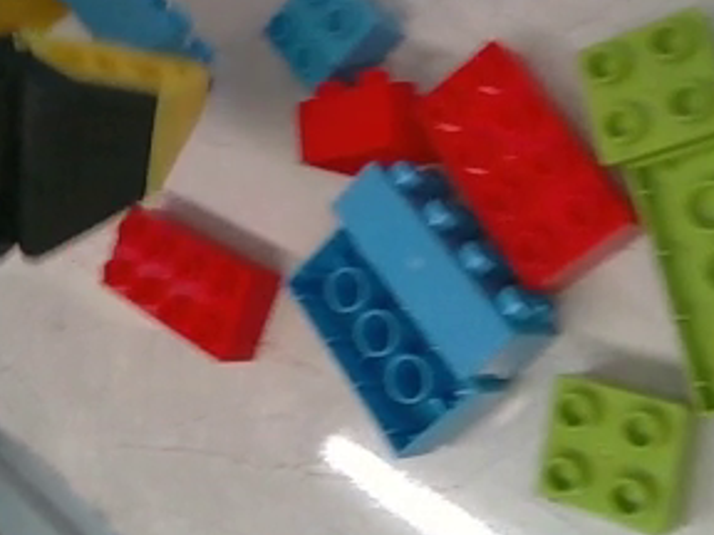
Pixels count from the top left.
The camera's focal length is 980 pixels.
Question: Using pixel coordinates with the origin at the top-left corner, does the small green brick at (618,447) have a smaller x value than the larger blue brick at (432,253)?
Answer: no

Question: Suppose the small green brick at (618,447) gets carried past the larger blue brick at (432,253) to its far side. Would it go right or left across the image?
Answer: left

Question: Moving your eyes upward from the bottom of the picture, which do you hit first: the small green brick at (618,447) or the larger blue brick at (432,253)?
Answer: the small green brick

